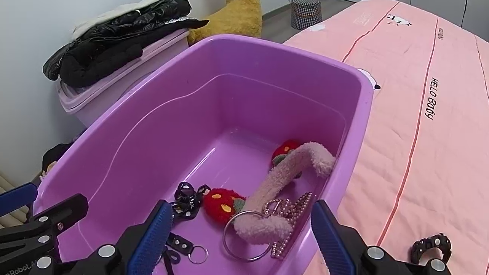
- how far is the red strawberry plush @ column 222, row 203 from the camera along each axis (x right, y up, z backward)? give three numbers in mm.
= [-28, -75, -323]
